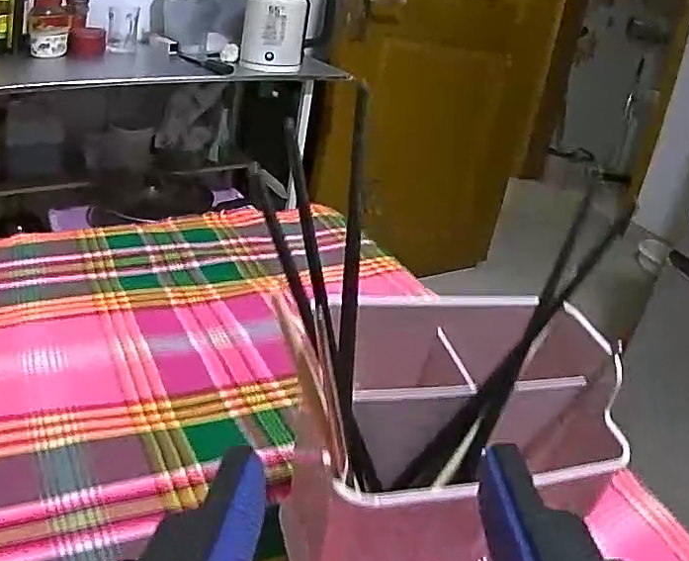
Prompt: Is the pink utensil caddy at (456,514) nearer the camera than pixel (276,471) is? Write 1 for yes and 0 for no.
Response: 1

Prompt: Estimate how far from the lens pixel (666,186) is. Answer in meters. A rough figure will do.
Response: 2.68 meters.

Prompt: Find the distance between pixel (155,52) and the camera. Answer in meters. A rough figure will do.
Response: 1.41 meters.

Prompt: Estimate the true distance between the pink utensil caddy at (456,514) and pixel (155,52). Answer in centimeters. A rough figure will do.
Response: 145 centimeters.

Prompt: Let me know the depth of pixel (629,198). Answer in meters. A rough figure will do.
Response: 2.90 meters.

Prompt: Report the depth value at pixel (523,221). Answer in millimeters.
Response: 2796 millimeters.

